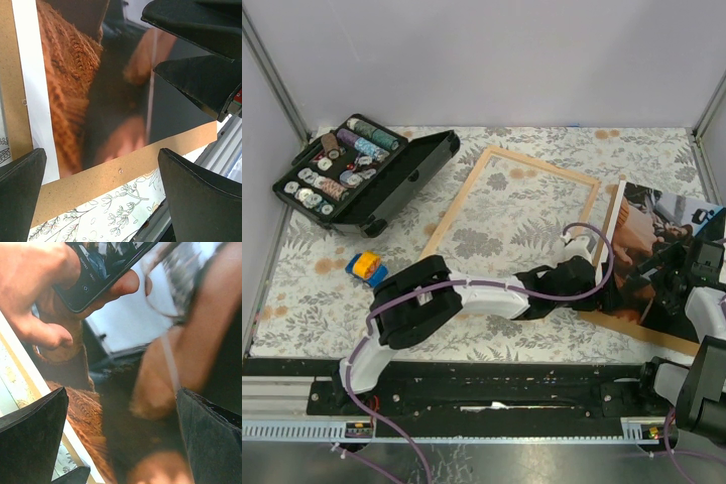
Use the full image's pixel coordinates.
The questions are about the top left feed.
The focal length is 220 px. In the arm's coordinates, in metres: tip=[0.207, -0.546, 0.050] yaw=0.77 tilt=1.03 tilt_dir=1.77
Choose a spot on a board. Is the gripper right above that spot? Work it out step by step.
Board: at (127, 174)
Where the gripper would land: (76, 144)
Offset right in the picture ≈ 0.060 m
Offset up in the picture ≈ -0.036 m
Picture right, in the arm's axes = (cos(yaw), sin(yaw)) = (cos(0.77), sin(0.77)) = (0.718, 0.696)
Picture up, in the arm's axes = (-sin(yaw), cos(yaw)) = (-0.696, 0.718)
Move = offset right * picture right + offset up * picture up = 0.060 * (0.718, 0.696) + (-0.036) * (-0.696, 0.718) = (0.068, 0.016) m
Goal = tip + move = (0.207, -0.546) + (0.068, 0.016) = (0.275, -0.530) m
Length of the move = sqrt(0.068^2 + 0.016^2) = 0.070 m
Lined up (within 0.02 m)? 0.070 >= 0.02, so no
